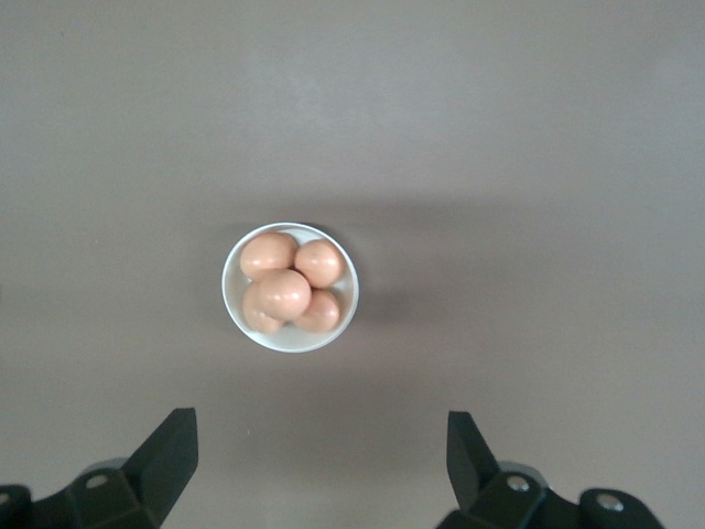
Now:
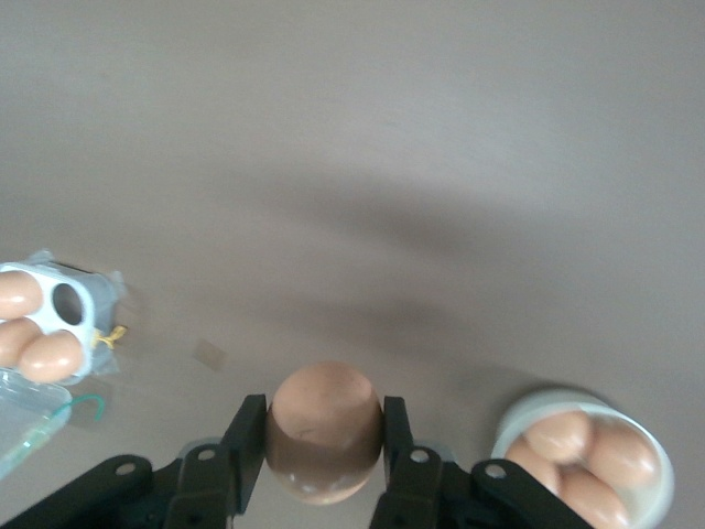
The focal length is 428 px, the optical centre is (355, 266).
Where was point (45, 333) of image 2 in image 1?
out of view
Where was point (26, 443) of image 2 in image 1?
out of view
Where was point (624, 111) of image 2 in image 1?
out of view
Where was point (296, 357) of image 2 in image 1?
[62, 267]
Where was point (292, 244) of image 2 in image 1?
[20, 164]
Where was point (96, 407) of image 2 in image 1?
out of view
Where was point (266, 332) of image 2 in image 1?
[27, 252]
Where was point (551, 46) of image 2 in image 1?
out of view
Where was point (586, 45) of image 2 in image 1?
out of view
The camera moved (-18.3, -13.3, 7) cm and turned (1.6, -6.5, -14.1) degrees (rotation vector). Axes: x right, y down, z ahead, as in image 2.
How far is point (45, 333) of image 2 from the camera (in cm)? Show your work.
Match in image 1: out of view, so can't triangulate
Depth by eye ≈ 38.5 cm
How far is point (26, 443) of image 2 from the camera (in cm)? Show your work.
Match in image 1: out of view, so can't triangulate
Depth by eye ≈ 33.8 cm
